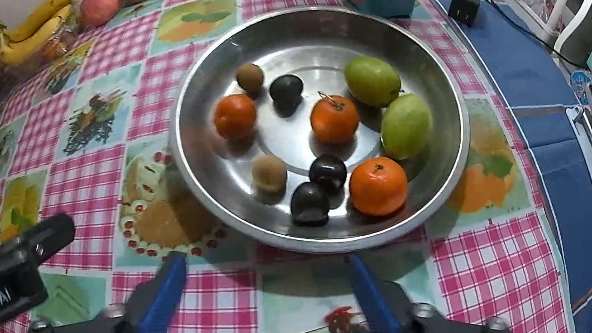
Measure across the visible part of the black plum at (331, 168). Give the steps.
True size ≈ 2.3 cm
Edges: (320, 186), (338, 158)
Size in pixels = √((338 - 320)² + (186 - 158)²) = 33 px
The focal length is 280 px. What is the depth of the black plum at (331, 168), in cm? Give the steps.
Distance from the camera = focal length × true size / size in pixels = 280 × 2.3 / 33 = 19.5 cm
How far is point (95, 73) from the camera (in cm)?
31.0
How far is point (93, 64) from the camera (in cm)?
32.2
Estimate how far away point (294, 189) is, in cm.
20.1
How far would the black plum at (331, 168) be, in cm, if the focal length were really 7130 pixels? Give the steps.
Distance from the camera = focal length × true size / size in pixels = 7130 × 2.3 / 33 = 496.9 cm
